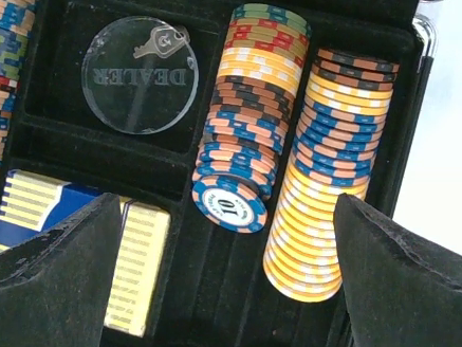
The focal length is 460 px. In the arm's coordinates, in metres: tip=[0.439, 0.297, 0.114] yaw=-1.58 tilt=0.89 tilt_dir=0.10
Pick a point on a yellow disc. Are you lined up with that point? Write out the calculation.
Yellow disc: at (343, 89)
Spot straight below the gripper: (247, 185)
Offset right in the picture ≈ 0.044 m
Offset up in the picture ≈ 0.043 m
Picture right, in the arm's axes = (cos(yaw), sin(yaw)) = (cos(-1.58), sin(-1.58)) = (-0.009, -1.000)
Picture up, in the arm's axes = (-sin(yaw), cos(yaw)) = (1.000, -0.009)
Move = offset right * picture right + offset up * picture up = 0.044 * (-0.009, -1.000) + 0.043 * (1.000, -0.009) = (0.043, -0.044) m
New position = tip + move = (0.439, 0.297) + (0.043, -0.044) = (0.482, 0.253) m
Length of the move = sqrt(0.043^2 + (-0.044)^2) = 0.062 m
Lined up (within 0.02 m)? 0.062 >= 0.02, so no
